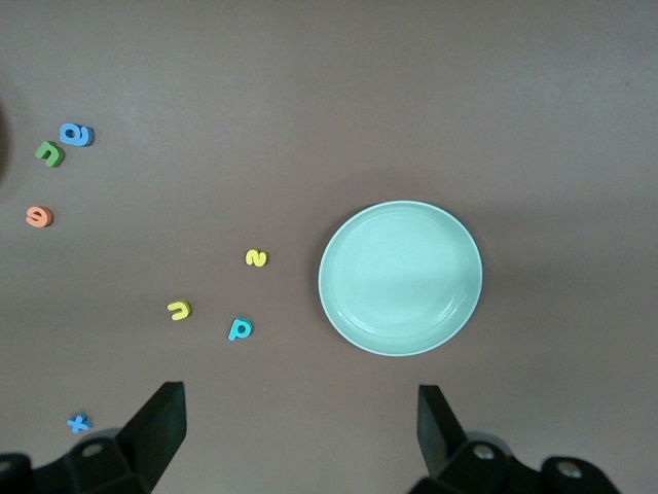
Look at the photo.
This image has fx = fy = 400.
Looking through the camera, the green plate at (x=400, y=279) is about 50.3 cm away.
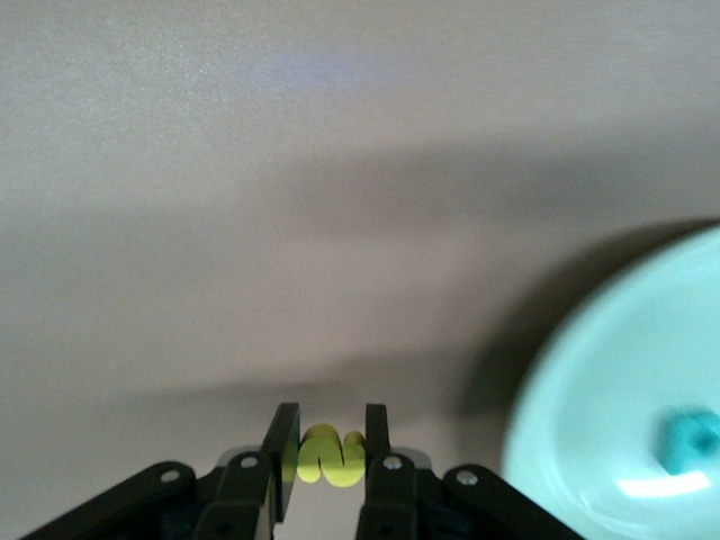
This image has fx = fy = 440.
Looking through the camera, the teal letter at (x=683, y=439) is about 19.1 cm away.
